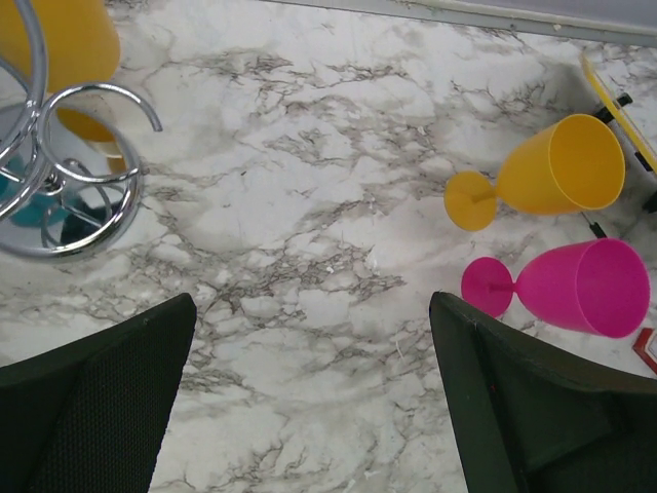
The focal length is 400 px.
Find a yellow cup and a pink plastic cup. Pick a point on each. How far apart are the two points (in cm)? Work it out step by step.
Yellow cup: at (565, 169), depth ~ 38.2 cm
Pink plastic cup: at (589, 287), depth ~ 38.5 cm
Offset across the image ~ 11.5 cm
Depth offset = 38.5 - 38.2 = 0.3 cm
Total distance = sqrt(offset across the image**2 + depth offset**2) = sqrt(11.5**2 + 0.3**2) = 11.5 cm
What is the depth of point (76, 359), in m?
0.085
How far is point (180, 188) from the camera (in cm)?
40.1
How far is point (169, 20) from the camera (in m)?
0.414
